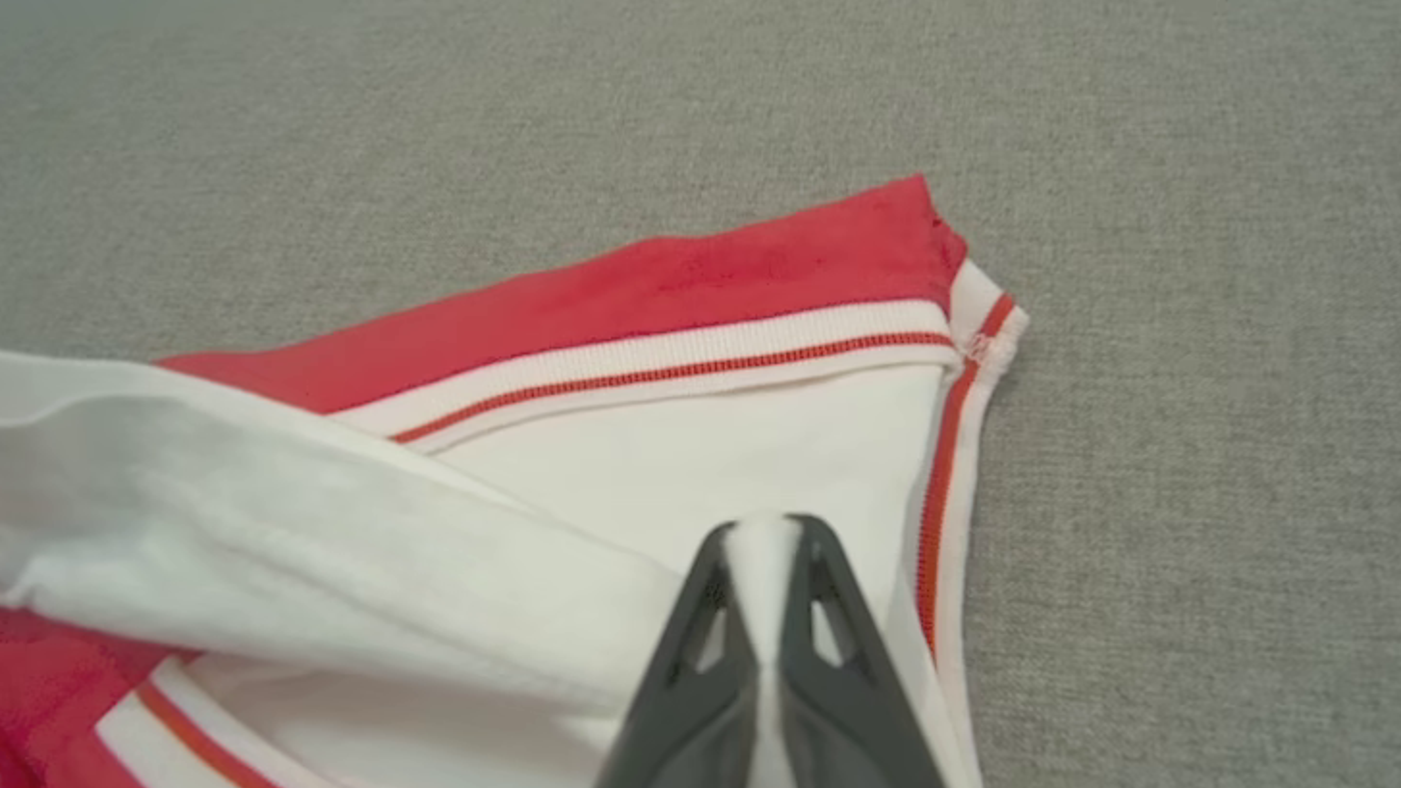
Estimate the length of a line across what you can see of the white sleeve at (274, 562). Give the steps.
True size ≈ 3.8 cm
Endpoints: (254, 659), (306, 412)
Apparent size = √((306 - 254)² + (659 - 412)²) = 252 px
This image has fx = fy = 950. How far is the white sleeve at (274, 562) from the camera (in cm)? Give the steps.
Depth = focal length × true size / apparent size = 950 × 3.8 / 252 = 14.3 cm
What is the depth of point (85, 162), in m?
0.301
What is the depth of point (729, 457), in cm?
16.5
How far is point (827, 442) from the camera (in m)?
0.163
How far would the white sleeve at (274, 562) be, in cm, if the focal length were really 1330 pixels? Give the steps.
Depth = focal length × true size / apparent size = 1330 × 3.8 / 252 = 20.1 cm
